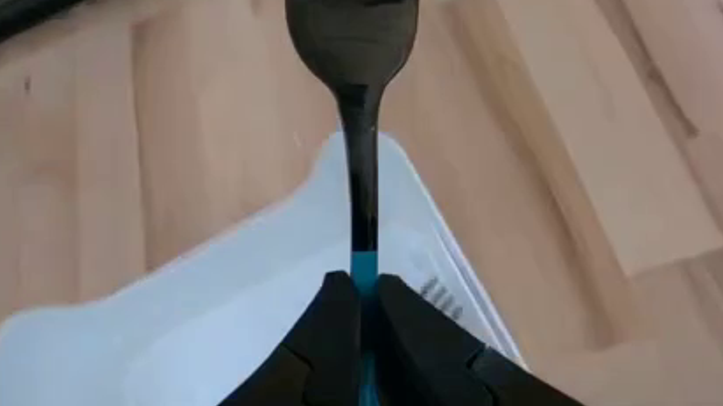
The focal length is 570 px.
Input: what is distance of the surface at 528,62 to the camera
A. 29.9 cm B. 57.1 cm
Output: A
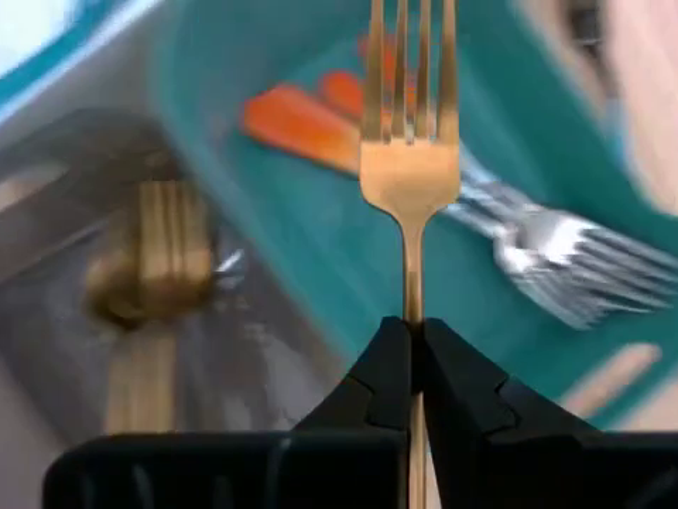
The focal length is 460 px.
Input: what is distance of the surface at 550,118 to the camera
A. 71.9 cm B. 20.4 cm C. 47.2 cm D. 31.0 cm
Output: B
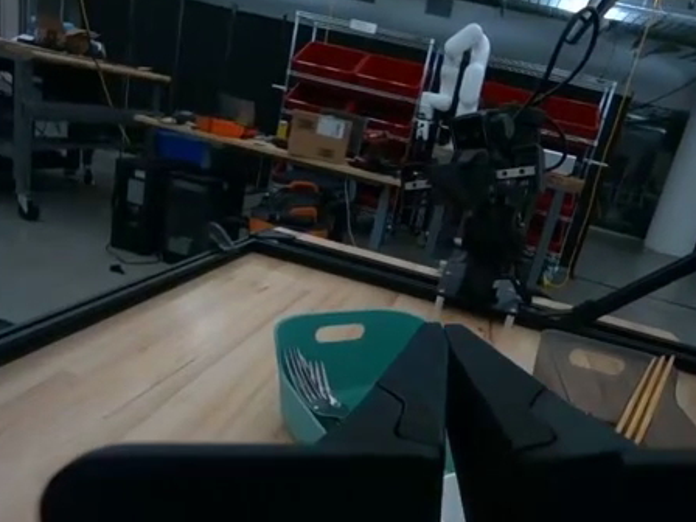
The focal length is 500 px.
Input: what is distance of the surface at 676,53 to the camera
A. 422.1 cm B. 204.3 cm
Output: A
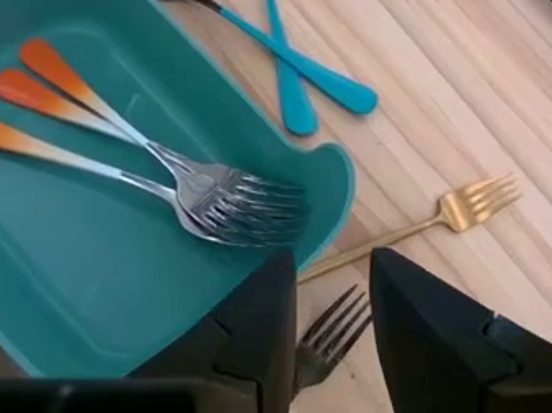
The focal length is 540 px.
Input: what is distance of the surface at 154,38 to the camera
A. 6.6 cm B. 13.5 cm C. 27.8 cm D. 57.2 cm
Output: C
